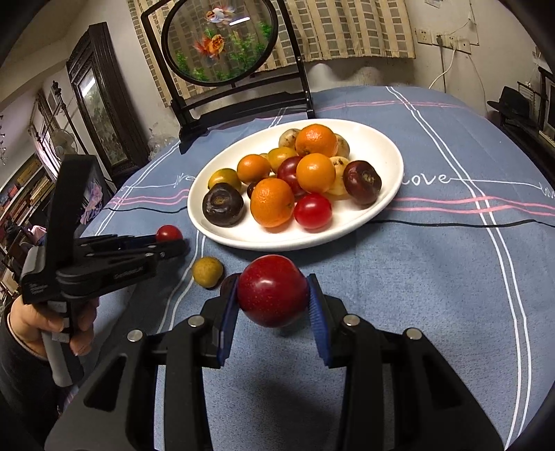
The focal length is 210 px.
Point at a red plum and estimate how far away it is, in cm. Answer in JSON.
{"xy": [272, 290], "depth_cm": 9.8}
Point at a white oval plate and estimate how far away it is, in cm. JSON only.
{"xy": [382, 146], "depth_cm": 22.3}
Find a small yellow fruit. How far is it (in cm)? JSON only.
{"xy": [207, 271], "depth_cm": 17.5}
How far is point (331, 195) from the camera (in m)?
0.217
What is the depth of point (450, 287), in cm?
11.5
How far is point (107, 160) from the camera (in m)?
1.387
